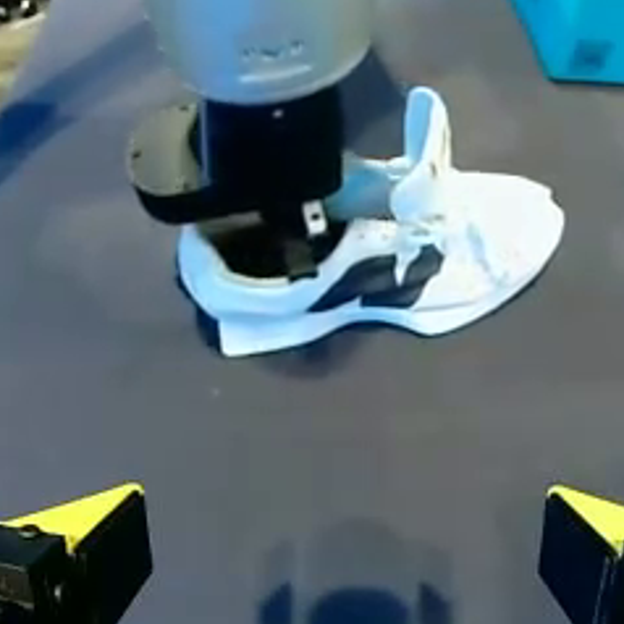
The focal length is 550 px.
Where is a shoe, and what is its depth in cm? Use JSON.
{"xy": [454, 242], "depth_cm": 37.7}
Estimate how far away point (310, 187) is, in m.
0.285
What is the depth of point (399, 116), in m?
0.516
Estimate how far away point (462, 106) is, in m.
0.522
